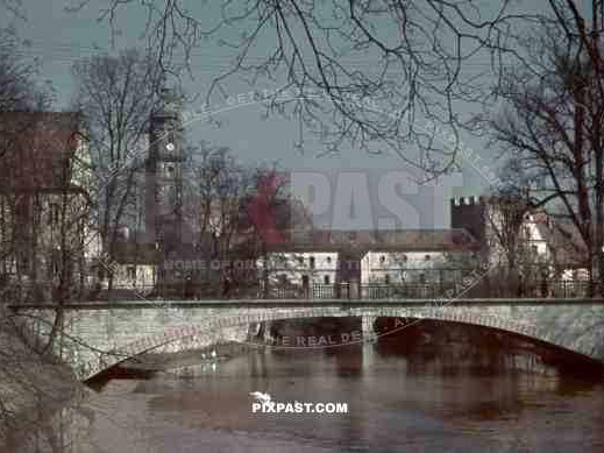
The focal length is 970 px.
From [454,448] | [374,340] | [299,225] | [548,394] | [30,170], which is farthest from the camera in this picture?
[374,340]

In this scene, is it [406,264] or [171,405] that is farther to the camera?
[406,264]

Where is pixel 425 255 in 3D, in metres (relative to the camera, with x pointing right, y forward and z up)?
(3.86, 30.43, -0.91)

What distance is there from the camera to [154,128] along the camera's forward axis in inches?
825

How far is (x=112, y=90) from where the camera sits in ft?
78.2

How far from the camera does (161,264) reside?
24956mm

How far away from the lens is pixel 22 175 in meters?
18.1

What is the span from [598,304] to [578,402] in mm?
4698

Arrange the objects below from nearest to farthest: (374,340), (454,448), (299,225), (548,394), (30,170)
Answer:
(454,448)
(30,170)
(548,394)
(299,225)
(374,340)

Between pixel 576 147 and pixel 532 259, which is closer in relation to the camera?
pixel 576 147

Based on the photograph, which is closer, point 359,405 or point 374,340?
point 359,405

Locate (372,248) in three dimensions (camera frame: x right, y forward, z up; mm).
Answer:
(2256, 30859, -703)

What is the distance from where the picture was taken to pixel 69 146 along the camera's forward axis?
21639mm

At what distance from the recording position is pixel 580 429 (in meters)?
17.6

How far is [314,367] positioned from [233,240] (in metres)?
4.58

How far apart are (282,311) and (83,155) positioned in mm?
6241

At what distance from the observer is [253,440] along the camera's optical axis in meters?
16.8

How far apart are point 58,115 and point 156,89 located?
50.6 feet

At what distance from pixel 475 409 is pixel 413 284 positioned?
5.49 m

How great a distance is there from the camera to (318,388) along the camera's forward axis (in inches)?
906

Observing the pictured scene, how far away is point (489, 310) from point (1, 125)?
1525cm

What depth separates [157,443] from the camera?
16158 mm

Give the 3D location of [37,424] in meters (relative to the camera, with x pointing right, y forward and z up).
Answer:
(-2.72, 9.94, -2.03)
